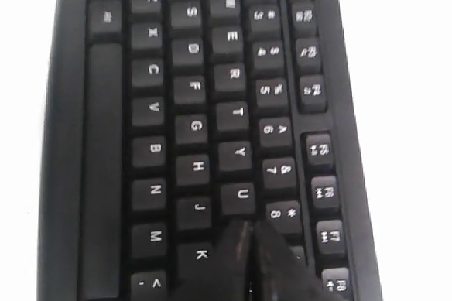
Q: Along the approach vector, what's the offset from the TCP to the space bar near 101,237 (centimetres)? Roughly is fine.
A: 4 centimetres more.
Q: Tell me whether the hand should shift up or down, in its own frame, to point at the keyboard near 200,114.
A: Shift up.
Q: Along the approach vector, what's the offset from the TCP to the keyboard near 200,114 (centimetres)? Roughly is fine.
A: 7 centimetres more.
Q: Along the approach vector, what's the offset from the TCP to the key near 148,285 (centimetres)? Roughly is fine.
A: 3 centimetres more.
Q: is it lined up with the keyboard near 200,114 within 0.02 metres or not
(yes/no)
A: no
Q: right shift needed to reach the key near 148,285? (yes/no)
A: no
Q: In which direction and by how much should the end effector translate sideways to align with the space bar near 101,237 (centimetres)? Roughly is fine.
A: About 6 centimetres to the left.
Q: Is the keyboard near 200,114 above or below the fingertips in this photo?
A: The keyboard near 200,114 appears above the fingertips in the photo.
